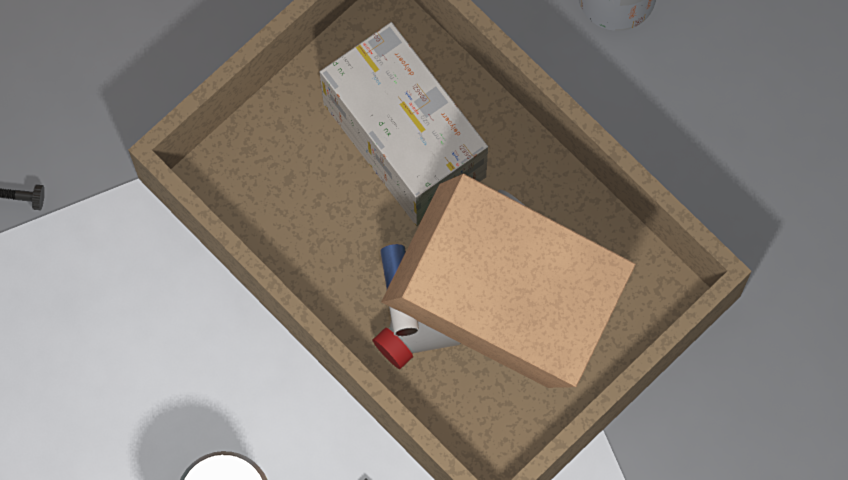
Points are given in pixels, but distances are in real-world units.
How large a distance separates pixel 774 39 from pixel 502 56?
225 millimetres

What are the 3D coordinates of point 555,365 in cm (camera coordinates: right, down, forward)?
(9.1, 8.7, 191.7)

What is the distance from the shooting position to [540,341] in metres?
1.916

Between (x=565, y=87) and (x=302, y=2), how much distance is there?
8.49 inches

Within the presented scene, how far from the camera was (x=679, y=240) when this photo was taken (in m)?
2.039

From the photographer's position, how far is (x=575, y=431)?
1967 mm

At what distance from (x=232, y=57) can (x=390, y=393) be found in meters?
0.278

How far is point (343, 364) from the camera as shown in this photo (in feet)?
6.497

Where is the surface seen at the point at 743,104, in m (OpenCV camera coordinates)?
(0.243, -0.103, 2.112)

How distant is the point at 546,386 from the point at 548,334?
0.314ft

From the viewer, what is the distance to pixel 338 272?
2073 mm

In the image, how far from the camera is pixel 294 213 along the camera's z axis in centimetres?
208.5

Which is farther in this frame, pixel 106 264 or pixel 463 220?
pixel 106 264

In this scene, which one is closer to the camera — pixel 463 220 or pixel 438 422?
pixel 463 220

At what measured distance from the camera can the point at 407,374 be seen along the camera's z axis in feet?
6.731

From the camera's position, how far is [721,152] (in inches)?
82.74

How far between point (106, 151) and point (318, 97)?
16.6 cm

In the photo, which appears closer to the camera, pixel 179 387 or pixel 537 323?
pixel 537 323

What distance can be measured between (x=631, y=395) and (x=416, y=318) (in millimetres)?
169

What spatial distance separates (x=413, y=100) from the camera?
2.025 meters

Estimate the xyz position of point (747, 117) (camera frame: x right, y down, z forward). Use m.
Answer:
(0.246, -0.093, 2.109)
